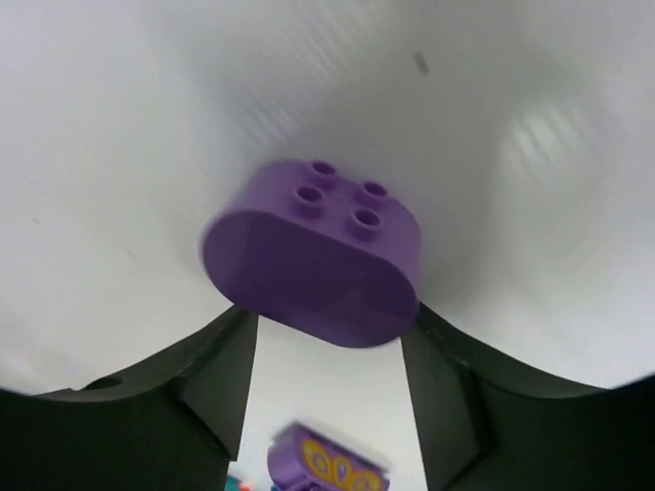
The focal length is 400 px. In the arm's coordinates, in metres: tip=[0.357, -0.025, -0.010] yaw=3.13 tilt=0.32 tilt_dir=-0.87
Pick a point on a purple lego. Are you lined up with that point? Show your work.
Purple lego: at (312, 250)
Going straight down, the gripper lands at: (331, 296)
Error right in the image ≈ 0.003 m
Error up in the image ≈ 0.047 m
Image right, in the arm's axes = (cos(yaw), sin(yaw)) = (cos(3.13), sin(3.13)) = (-1.000, 0.012)
Image up, in the arm's axes = (-sin(yaw), cos(yaw)) = (-0.012, -1.000)
Move = error right × image right + error up × image up = 0.003 × (-1.000, 0.012) + 0.047 × (-0.012, -1.000) = (-0.004, -0.047) m
New position = tip + move = (0.357, -0.025) + (-0.004, -0.047) = (0.353, -0.072) m
Distance to move = √((-0.004)² + (-0.047)²) = 0.047 m
Lined up (within 0.02 m)? 0.047 ≥ 0.02, so no
